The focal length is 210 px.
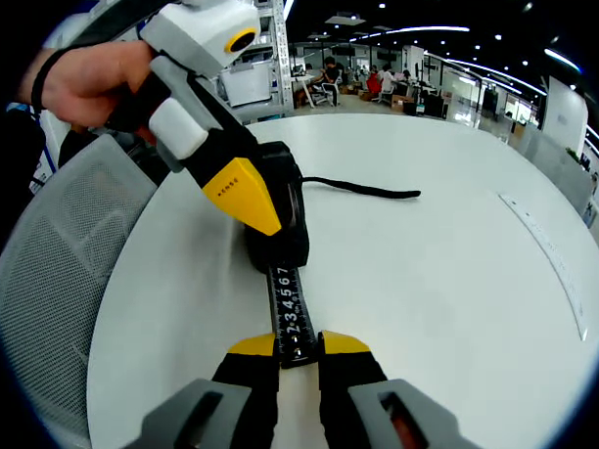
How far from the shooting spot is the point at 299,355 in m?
0.10

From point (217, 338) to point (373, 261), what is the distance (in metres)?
0.14

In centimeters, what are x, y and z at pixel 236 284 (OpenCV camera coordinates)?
(-5.2, 4.9, 16.0)

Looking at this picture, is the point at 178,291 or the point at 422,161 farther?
the point at 422,161

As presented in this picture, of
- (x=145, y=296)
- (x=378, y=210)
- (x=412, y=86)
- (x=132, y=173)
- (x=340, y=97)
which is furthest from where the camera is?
(x=340, y=97)

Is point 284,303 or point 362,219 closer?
point 284,303

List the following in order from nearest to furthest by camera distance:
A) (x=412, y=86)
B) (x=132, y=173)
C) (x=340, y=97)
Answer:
(x=132, y=173) < (x=412, y=86) < (x=340, y=97)

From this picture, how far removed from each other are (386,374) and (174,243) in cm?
23.5

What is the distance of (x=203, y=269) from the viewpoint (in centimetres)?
17.3

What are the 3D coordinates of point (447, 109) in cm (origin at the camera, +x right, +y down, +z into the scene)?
(342.3, -275.7, 333.0)

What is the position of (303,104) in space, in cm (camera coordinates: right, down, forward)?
(8.1, -244.7, 369.1)

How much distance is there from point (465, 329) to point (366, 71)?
5.90 m

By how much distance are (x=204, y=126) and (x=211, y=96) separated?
0.238 ft

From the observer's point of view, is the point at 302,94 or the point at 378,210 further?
the point at 302,94

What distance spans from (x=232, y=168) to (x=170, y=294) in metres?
0.13

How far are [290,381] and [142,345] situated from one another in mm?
130

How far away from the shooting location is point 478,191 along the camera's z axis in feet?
0.77

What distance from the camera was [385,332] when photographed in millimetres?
120

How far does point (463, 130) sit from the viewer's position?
0.50 meters

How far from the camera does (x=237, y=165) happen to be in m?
0.11

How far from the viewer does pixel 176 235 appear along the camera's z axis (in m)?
0.21

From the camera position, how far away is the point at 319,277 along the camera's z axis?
0.16 m

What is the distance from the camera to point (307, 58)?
12.620 feet
